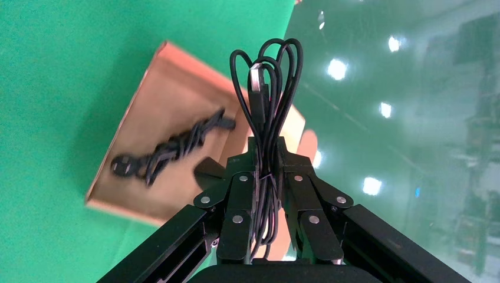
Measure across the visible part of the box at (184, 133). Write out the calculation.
Actual size ≈ 25.2 cm
Endpoints: (140, 220), (216, 71)
Apparent size = √((216 − 140)² + (220 − 71)²) = 167 px
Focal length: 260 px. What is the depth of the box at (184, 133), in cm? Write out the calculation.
Depth = focal length × actual size ÷ apparent size = 260 × 25.2 ÷ 167 = 39.2 cm
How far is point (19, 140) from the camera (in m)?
0.299
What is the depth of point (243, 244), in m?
0.077
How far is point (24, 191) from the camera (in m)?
0.301
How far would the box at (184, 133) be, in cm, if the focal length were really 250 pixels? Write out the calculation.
Depth = focal length × actual size ÷ apparent size = 250 × 25.2 ÷ 167 = 37.7 cm
